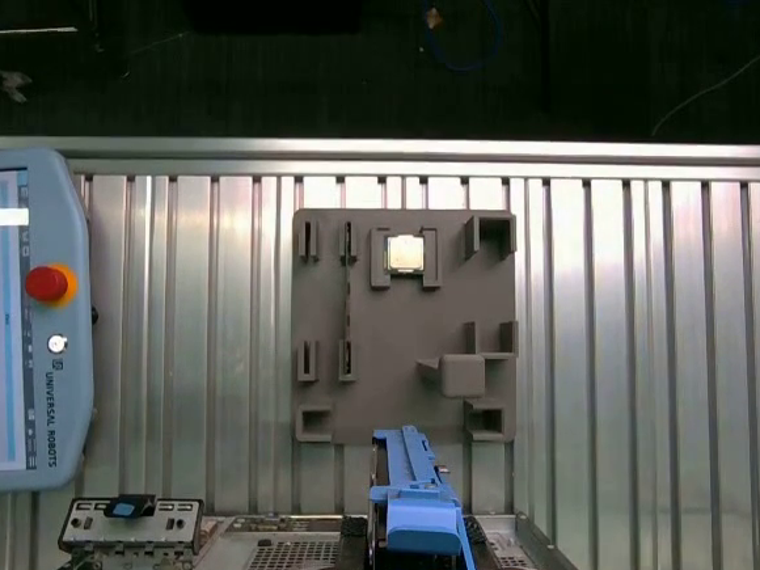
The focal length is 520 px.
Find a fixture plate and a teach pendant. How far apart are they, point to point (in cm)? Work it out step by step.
Fixture plate: pixel (402, 329), depth: about 47.9 cm
Teach pendant: pixel (16, 329), depth: about 44.0 cm
Difference in the image plane: about 33.3 cm
Depth difference = 47.9 - 44.0 = 3.9 cm
Distance = sqrt(difference in the image plane^2 + depth difference^2) = sqrt(33.3^2 + 3.9^2) = 33.5 cm
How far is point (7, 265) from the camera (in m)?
0.442
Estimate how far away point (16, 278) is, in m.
0.441
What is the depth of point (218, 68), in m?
1.337
